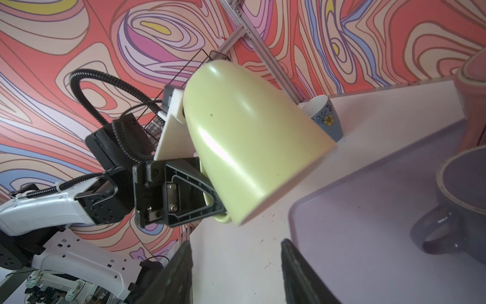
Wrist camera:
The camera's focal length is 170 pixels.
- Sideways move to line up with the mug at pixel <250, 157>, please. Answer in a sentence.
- The TCP must translate sideways to align with the mug at pixel <250, 157>, by 1.1 centimetres right.
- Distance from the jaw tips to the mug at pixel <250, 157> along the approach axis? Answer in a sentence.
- Ignoring sideways offset, the mug at pixel <250, 157> is ahead of the fingertips along the gripper's pointing direction by 2.1 centimetres.
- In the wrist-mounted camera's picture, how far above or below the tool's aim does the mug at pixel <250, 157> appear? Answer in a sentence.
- For the arm to point straight at the mug at pixel <250, 157>, its up/down shift in the gripper's own frame is 4.2 centimetres up.
